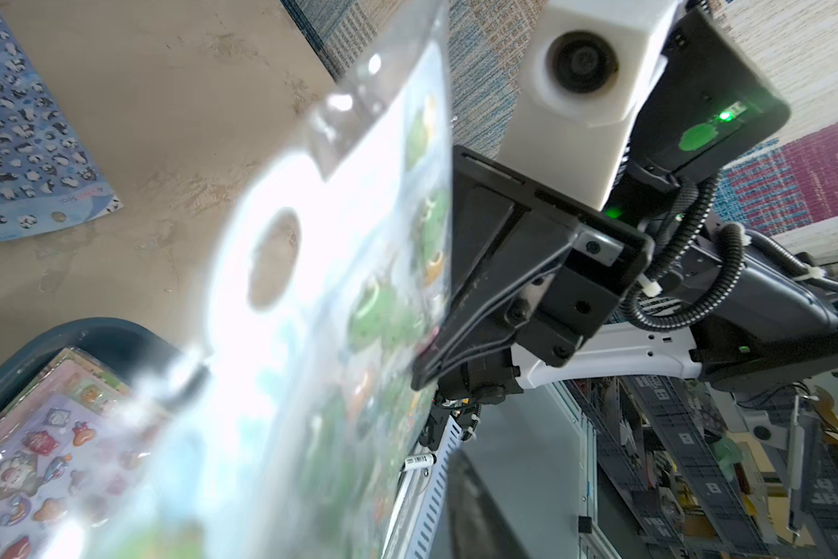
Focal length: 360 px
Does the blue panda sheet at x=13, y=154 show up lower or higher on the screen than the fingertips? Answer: Higher.
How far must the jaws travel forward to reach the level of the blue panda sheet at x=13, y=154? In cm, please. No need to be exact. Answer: 24 centimetres.
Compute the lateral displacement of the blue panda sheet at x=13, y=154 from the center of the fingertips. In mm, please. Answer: Left: 316 millimetres.
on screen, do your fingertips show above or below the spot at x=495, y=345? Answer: Below.
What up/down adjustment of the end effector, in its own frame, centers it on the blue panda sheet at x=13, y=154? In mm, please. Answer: Up: 27 millimetres.
